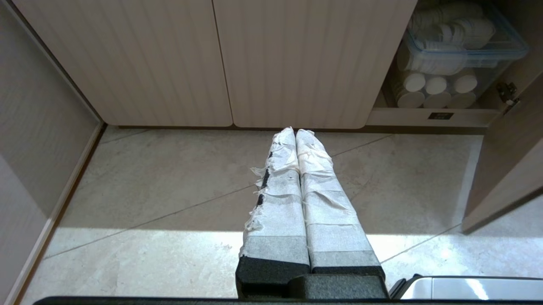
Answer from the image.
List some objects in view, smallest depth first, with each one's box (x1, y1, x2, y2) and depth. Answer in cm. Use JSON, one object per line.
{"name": "beige cabinet", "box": [214, 0, 417, 129], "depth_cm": 70.4}
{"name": "beige cabinet", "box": [14, 0, 232, 127], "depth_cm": 70.7}
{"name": "clear plastic storage container", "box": [389, 1, 529, 108], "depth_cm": 76.1}
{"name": "beige cabinet", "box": [366, 0, 543, 133], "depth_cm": 76.7}

